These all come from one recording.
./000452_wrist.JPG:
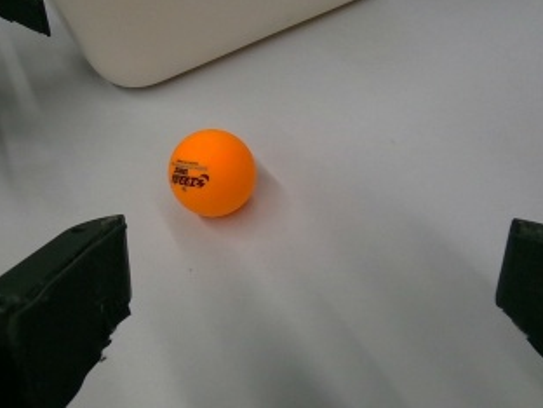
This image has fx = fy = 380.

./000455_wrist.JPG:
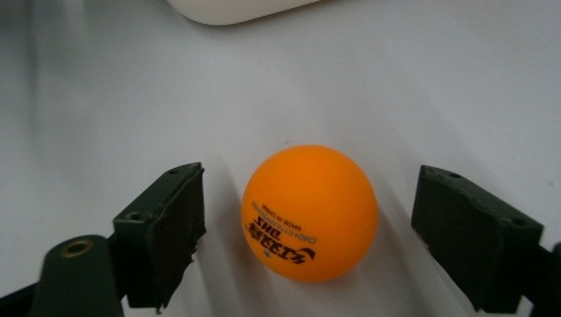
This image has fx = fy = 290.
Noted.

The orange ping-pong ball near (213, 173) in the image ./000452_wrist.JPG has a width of 3.8 cm.
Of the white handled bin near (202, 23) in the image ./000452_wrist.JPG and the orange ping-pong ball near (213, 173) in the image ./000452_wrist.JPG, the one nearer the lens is the orange ping-pong ball.
